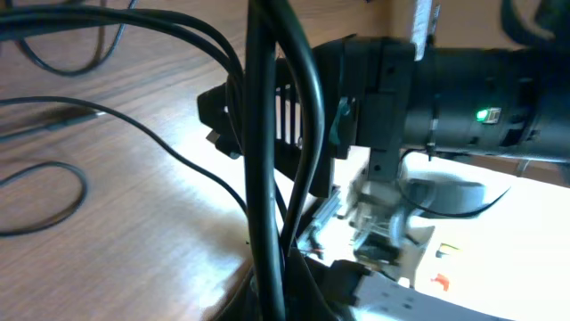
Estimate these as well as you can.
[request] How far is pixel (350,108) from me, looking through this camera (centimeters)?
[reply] About 12 cm.
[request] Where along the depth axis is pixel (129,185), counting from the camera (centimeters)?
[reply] About 28 cm.
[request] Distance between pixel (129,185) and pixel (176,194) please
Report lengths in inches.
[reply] About 2 in.
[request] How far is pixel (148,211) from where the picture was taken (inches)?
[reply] About 12 in.
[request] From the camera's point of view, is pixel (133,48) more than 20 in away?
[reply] No.
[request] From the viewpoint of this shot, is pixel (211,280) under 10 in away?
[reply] No.
